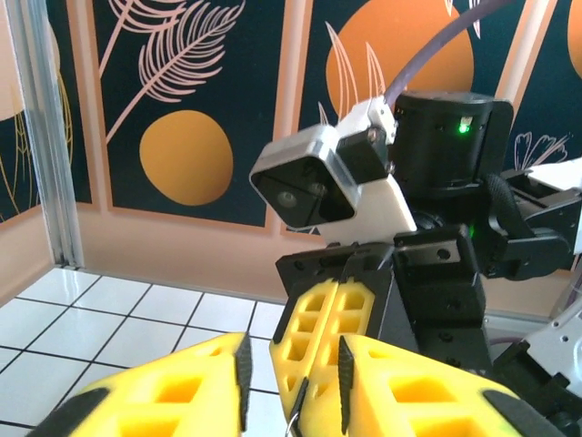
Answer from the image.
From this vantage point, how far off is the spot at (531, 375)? 37.7 centimetres
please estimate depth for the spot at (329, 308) 15.6 centimetres
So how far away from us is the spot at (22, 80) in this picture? 59.9 centimetres
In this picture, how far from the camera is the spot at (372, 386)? 6.6 centimetres
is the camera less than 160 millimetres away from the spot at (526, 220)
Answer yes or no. no
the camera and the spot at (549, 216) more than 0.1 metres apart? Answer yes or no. yes
